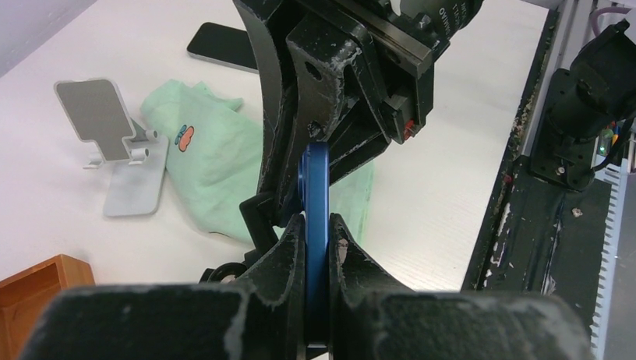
> how far behind point 433,146, depth-wise, is point 612,9 in mm? A rough figure will do.
113 mm.
> From where this photo was taken, how far away is point 500,76 in mm? A rough figure will do.
501 mm.
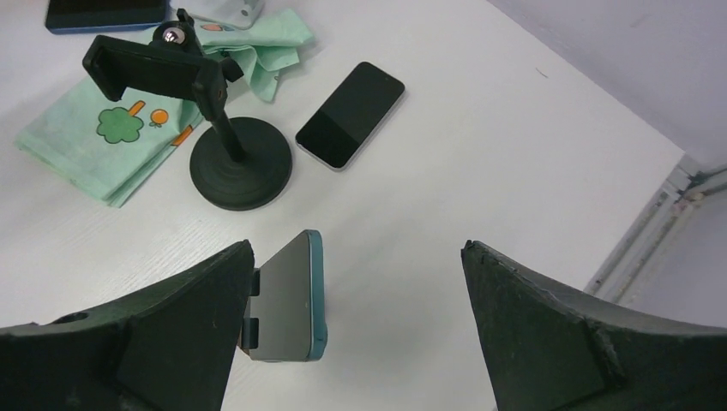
> how far behind point 181,203, depth-wise, is point 693,217 in mm? A rough figure will do.
63 mm.
> From where this photo was taken, how far away is point 699,347 in mm? A rough figure will do.
47 mm.
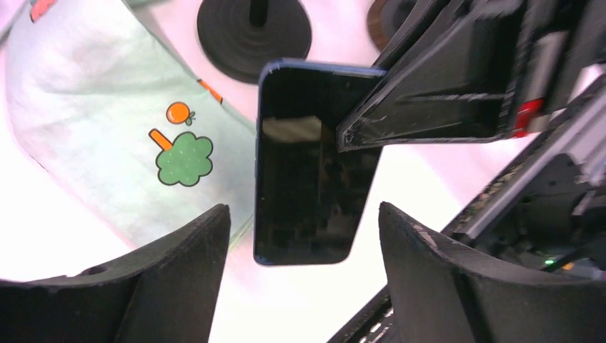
> From where this photo was taken, how far away is point 18,236 in mm? A rough figure will do.
241 mm.
